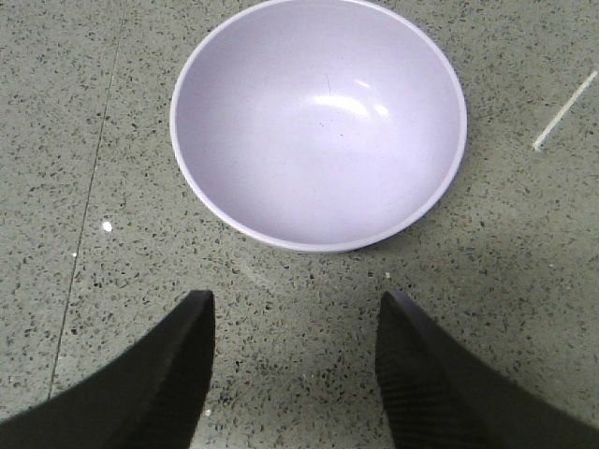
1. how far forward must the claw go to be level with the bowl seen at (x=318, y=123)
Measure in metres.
0.16 m
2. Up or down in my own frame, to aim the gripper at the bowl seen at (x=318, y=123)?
up
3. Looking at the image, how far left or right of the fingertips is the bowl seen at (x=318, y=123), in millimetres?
right: 13 mm
